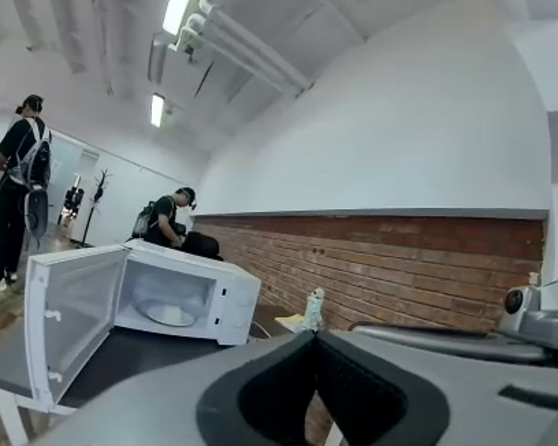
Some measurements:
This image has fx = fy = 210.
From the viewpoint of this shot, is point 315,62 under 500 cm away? yep
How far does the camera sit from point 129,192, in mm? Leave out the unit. 4170
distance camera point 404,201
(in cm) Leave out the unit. 76.4
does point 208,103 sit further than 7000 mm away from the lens nope
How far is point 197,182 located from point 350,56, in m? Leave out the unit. 4.302
